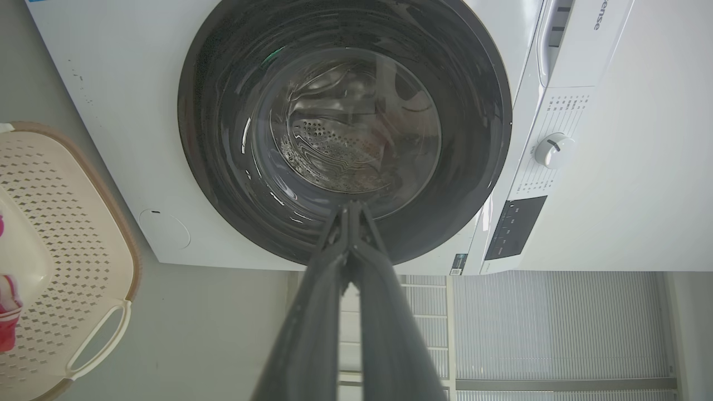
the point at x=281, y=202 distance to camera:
510 mm
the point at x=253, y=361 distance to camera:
1256 mm
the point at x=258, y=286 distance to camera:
1319 mm
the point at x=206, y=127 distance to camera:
411 mm
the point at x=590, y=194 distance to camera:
530 mm
